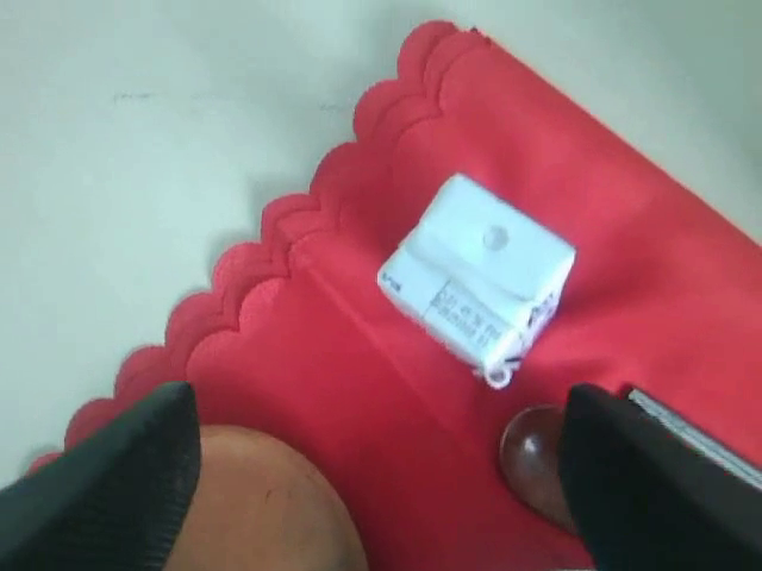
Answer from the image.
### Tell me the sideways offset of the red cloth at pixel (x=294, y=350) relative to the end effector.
That's 3.9 cm to the left.

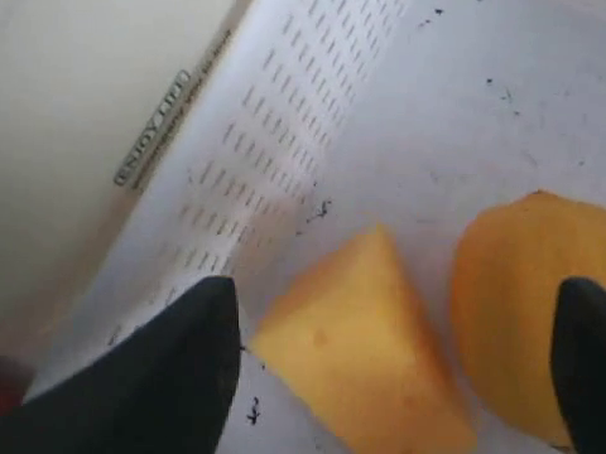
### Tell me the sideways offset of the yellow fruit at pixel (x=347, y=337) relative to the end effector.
That's 1.1 cm to the left.

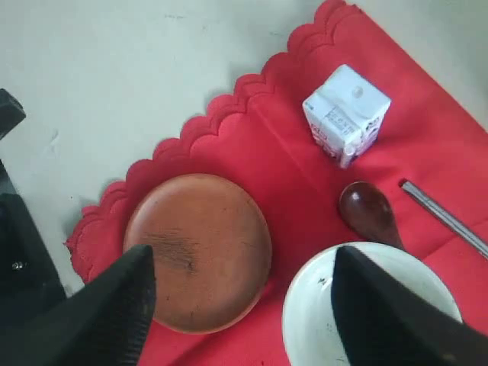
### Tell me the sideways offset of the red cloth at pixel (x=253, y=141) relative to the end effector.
That's 1.5 cm to the right.

